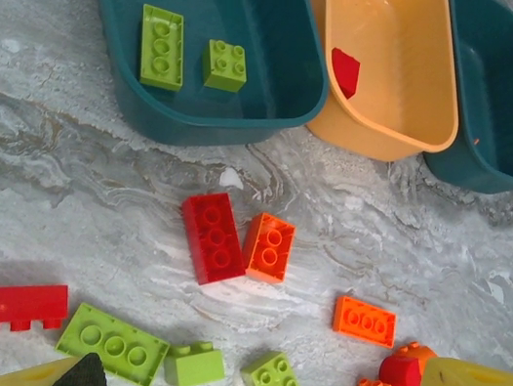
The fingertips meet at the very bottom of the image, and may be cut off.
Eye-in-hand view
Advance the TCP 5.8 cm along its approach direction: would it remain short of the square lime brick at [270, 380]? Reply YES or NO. YES
